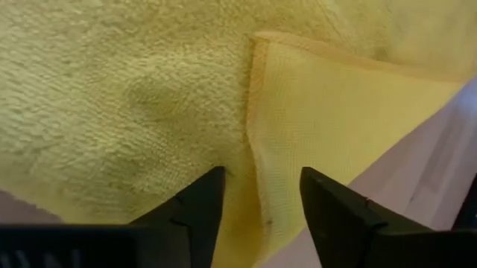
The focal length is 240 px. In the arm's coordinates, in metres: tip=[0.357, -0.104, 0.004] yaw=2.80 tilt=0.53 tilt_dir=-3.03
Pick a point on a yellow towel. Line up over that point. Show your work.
Yellow towel: pixel (124, 71)
Spot straight below the gripper: (258, 176)
Gap right in the image ≈ -0.054 m
Gap up in the image ≈ 0.045 m
Image right, in the arm's axes = (cos(yaw), sin(yaw)) = (cos(2.80), sin(2.80)) = (-0.942, 0.335)
Image up, in the arm's axes = (-sin(yaw), cos(yaw)) = (-0.335, -0.942)
Move = gap right * image right + gap up * image up = -0.054 * (-0.942, 0.335) + 0.045 * (-0.335, -0.942) = (0.036, -0.060) m
Goal = tip + move = (0.357, -0.104) + (0.036, -0.060) = (0.393, -0.164) m
Distance to move = sqrt(0.036^2 + (-0.060)^2) = 0.070 m
Lined up before moving (within 0.02 m)? 0.070 >= 0.02, so no
